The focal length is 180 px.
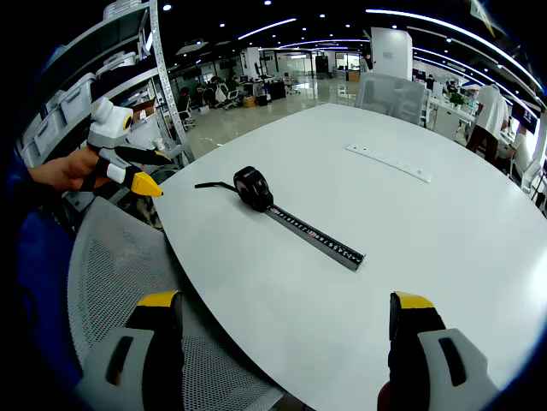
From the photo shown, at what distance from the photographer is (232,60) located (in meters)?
4.595

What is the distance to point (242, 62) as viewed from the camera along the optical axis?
4388 mm

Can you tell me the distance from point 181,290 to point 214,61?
23.003 ft

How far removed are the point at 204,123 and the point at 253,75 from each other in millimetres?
2414

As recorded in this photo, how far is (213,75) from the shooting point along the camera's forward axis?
470.8cm

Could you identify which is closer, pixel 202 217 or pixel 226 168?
pixel 202 217

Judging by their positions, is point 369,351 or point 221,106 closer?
point 369,351

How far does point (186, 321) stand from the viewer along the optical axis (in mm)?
233

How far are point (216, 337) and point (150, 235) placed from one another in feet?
0.880

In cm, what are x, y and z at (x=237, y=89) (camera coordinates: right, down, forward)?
(-123.9, -345.0, 426.6)

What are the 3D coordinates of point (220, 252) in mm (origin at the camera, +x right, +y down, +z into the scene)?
(-115, 82, 333)

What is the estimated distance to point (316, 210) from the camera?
1.238 feet

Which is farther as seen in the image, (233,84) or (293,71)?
(293,71)

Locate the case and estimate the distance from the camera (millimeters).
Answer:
(254, 185), 364 millimeters

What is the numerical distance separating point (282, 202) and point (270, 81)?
523.1cm

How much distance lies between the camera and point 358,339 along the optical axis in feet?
0.630

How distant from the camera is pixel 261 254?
31.8cm

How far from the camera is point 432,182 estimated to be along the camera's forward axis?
1.293ft

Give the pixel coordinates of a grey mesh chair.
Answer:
(129, 283)
